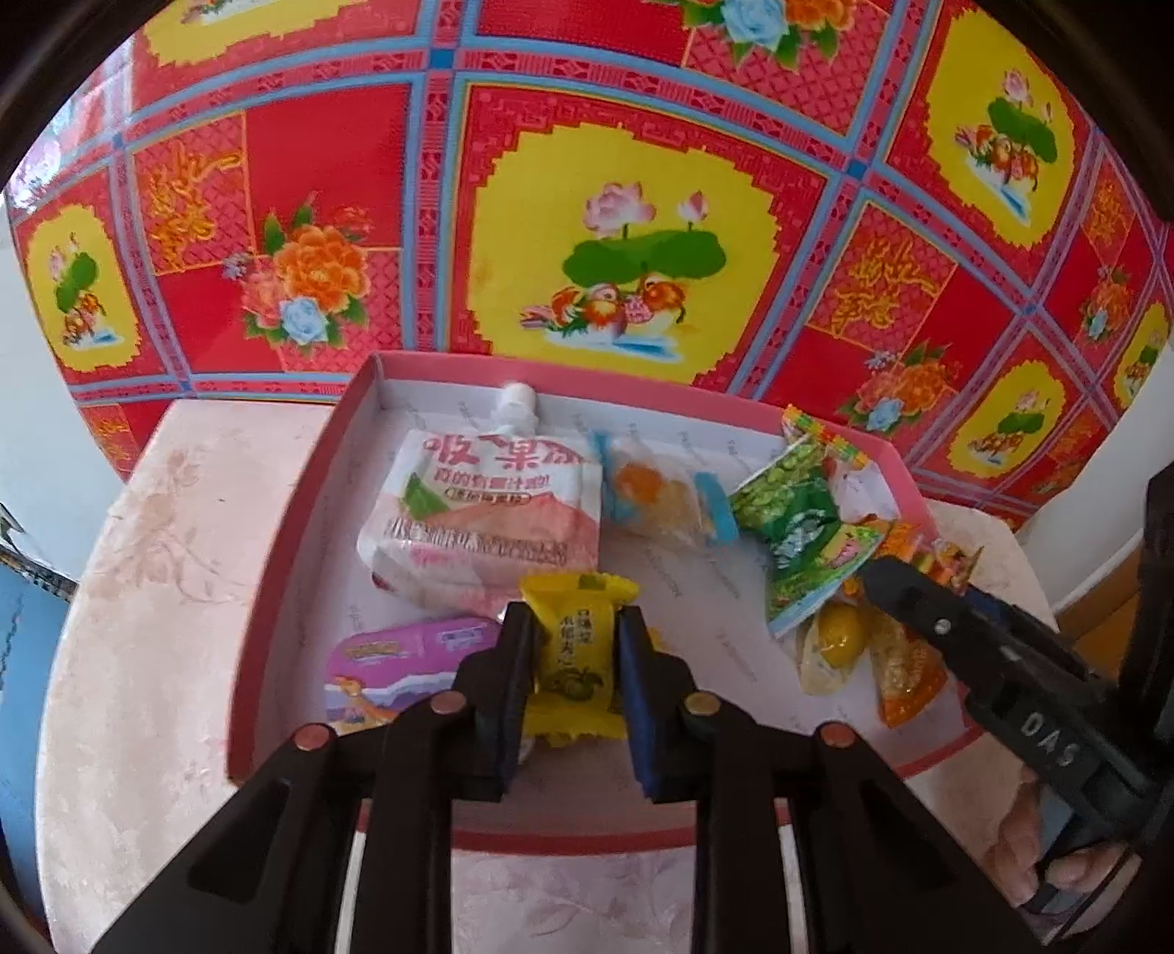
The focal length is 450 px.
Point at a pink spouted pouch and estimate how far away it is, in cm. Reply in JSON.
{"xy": [470, 514], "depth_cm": 13.1}
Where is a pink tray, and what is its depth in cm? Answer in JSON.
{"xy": [577, 800], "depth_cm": 11.3}
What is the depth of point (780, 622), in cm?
15.8
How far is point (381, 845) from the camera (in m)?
0.044
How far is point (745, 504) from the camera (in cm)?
17.5
